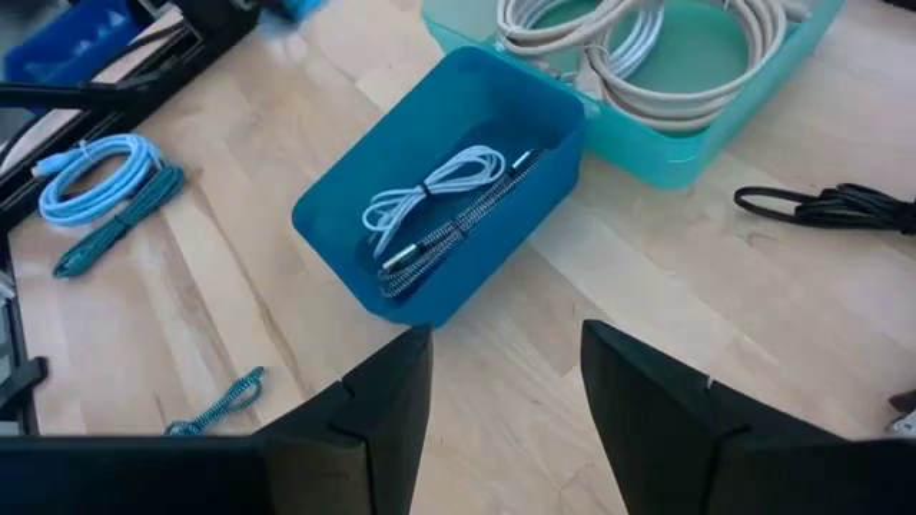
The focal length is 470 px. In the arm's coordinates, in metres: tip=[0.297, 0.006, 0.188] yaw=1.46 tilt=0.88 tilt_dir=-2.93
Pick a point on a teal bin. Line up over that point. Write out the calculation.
Teal bin: pixel (697, 57)
Where the gripper would land: (594, 429)
Gap right in the image ~ 0.112 m
Gap up in the image ~ 0.263 m
Image right, in the arm's axes = (cos(yaw), sin(yaw)) = (cos(1.46), sin(1.46)) = (0.111, 0.994)
Image up, in the arm's axes = (-sin(yaw), cos(yaw)) = (-0.994, 0.111)
Move = gap right * image right + gap up * image up = 0.112 * (0.111, 0.994) + 0.263 * (-0.994, 0.111) = (-0.249, 0.141) m
Target = tip + move = (0.297, 0.006) + (-0.249, 0.141) = (0.048, 0.147) m
Length of the move = sqrt((-0.249)**2 + 0.141**2) = 0.286 m
Lined up already (within 0.02 m)? 0.286 >= 0.02, so no
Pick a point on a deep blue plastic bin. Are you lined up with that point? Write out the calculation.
Deep blue plastic bin: pixel (478, 105)
Where the gripper would land: (594, 429)
Gap right in the image ~ -0.058 m
Gap up in the image ~ 0.253 m
Image right, in the arm's axes = (cos(yaw), sin(yaw)) = (cos(1.46), sin(1.46)) = (0.111, 0.994)
Image up, in the arm's axes = (-sin(yaw), cos(yaw)) = (-0.994, 0.111)
Move = gap right * image right + gap up * image up = -0.058 * (0.111, 0.994) + 0.253 * (-0.994, 0.111) = (-0.258, -0.030) m
Target = tip + move = (0.297, 0.006) + (-0.258, -0.030) = (0.039, -0.024) m
Length of the move = sqrt((-0.258)**2 + (-0.030)**2) = 0.260 m
Lined up (within 0.02 m)? 0.260 >= 0.02, so no
